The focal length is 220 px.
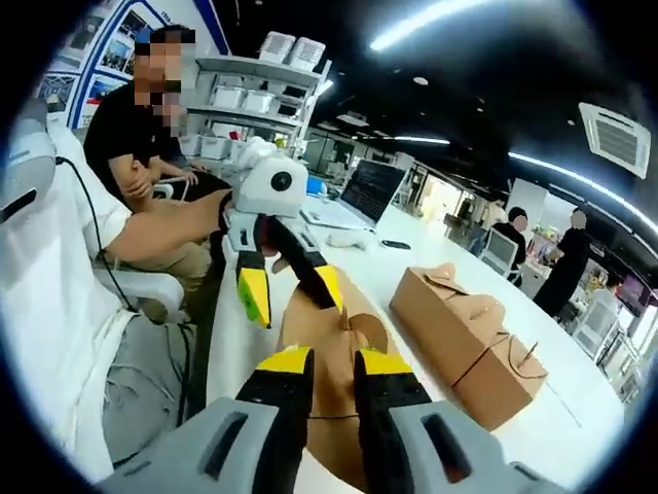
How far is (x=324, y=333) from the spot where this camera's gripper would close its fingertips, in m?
0.035

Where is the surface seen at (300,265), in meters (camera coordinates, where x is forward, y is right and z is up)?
(0.216, -0.034, -0.017)

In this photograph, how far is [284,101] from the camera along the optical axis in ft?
9.202

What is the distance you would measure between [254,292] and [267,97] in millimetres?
2283

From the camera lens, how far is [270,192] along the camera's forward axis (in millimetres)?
214

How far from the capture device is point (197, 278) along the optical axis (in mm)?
628

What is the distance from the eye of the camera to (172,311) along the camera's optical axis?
32.7cm

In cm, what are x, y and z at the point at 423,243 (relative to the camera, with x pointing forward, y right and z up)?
(84.8, 37.0, 2.2)

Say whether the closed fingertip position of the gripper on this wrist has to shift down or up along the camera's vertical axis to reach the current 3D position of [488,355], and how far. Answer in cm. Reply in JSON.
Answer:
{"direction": "down", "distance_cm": 7.0}

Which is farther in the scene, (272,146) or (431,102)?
(431,102)

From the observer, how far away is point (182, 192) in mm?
1072

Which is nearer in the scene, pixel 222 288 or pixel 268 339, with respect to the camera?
pixel 268 339

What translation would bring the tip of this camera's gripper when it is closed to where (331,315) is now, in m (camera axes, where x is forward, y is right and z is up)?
(0.044, -0.013, 0.000)

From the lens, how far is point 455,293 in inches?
11.47

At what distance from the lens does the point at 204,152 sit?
172.7 cm

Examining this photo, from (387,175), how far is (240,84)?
337.5cm

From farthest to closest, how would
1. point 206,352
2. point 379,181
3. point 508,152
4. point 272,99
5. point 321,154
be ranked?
point 321,154
point 508,152
point 272,99
point 379,181
point 206,352

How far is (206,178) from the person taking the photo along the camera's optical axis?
4.240 feet

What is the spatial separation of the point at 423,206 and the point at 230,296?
5.675 m

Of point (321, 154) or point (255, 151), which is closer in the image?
point (255, 151)

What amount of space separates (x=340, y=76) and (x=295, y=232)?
13.682 feet

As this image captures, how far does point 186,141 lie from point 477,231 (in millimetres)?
6001

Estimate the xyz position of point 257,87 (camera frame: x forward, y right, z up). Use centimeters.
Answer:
(263.0, -124.0, 260.1)

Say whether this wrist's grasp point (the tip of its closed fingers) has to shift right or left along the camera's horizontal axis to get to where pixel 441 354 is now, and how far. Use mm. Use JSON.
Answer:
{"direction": "right", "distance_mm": 136}

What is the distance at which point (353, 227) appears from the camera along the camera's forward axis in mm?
705

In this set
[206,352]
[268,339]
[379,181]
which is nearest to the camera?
[268,339]

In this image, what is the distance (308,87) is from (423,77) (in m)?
1.693
